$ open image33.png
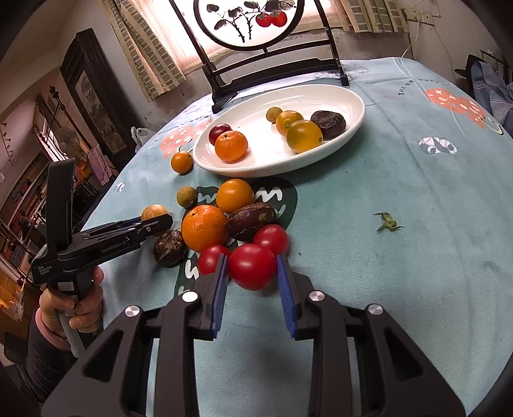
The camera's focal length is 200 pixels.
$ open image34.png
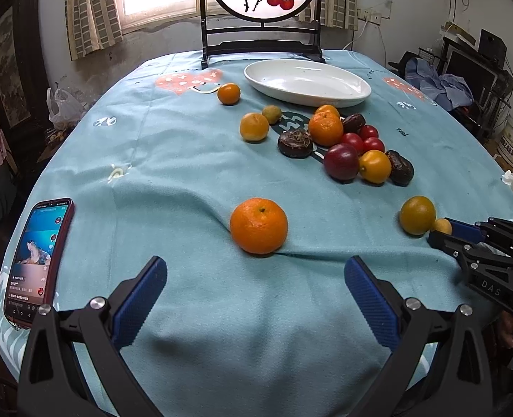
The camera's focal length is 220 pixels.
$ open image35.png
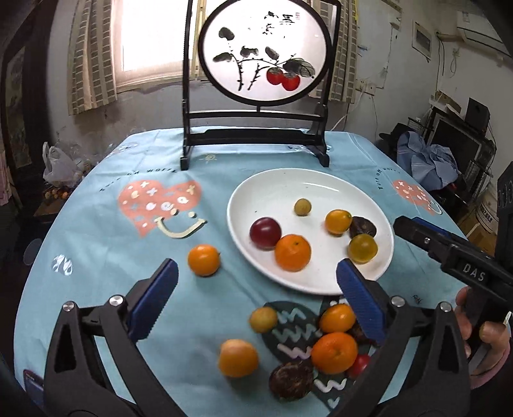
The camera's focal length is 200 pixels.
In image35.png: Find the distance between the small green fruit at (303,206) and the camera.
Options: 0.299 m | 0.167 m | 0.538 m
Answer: 0.299 m
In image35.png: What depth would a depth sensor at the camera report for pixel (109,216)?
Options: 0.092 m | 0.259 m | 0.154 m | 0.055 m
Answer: 0.259 m
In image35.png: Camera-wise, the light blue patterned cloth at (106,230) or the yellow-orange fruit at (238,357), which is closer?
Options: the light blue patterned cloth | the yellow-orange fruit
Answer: the yellow-orange fruit
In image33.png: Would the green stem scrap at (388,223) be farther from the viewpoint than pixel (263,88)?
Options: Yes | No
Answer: No
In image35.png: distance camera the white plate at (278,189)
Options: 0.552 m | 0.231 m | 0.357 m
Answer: 0.357 m
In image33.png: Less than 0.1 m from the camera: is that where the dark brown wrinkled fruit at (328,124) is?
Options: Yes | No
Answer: No
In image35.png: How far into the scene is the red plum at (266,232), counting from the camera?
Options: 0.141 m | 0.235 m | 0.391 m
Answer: 0.235 m
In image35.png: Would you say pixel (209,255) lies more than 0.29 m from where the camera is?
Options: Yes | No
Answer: No
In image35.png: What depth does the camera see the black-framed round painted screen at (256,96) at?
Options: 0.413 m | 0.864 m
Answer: 0.413 m
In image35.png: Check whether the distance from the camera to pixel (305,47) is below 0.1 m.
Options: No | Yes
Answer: No
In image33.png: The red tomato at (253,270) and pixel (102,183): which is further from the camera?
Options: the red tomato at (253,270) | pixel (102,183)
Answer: pixel (102,183)
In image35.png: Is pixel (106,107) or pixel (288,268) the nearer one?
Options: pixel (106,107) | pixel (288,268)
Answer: pixel (288,268)
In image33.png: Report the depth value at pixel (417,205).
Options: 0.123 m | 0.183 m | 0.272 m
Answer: 0.123 m
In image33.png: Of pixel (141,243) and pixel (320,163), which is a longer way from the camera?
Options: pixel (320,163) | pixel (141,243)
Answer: pixel (141,243)
